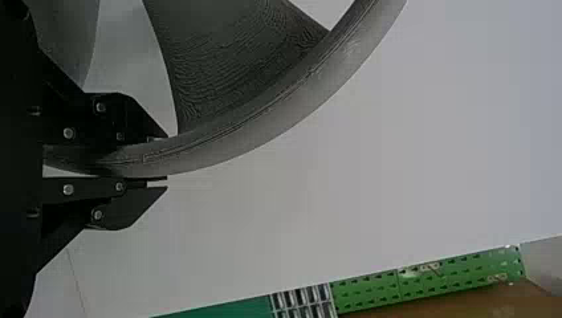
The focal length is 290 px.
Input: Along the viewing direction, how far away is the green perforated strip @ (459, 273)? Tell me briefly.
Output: The green perforated strip @ (459, 273) sits about 116.0 cm away.
